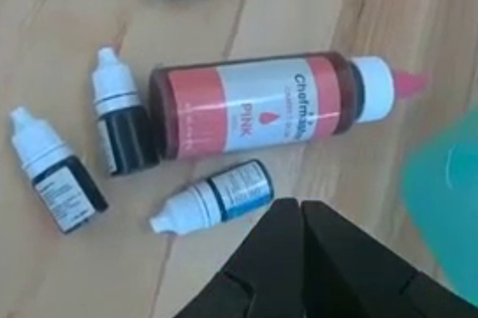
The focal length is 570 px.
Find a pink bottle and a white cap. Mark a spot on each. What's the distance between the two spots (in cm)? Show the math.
Pink bottle: pixel (260, 102), depth ≈ 21.1 cm
White cap: pixel (373, 67), depth ≈ 23.4 cm
Offset in the image plane ≈ 4.9 cm
Depth offset = 23.4 − 21.1 = 2.3 cm
Straight-line distance = √(offset in the image plane² + depth offset²) = √(4.9² + 2.3²) = 5.4 cm
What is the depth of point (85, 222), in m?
0.206
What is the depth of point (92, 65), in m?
0.228
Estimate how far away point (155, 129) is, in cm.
21.7
